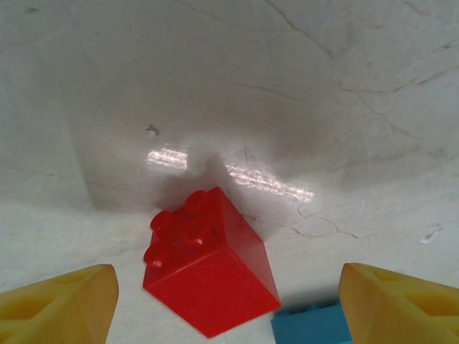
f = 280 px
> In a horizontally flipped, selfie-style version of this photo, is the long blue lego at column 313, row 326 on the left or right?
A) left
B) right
A)
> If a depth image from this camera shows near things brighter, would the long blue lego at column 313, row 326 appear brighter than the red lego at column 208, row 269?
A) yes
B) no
B)
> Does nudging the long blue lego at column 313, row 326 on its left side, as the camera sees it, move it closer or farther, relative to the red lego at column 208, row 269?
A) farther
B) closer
A)
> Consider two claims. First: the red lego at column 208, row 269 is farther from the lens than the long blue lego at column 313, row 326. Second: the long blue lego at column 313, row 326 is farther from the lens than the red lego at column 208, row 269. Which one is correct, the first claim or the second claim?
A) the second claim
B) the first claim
A)
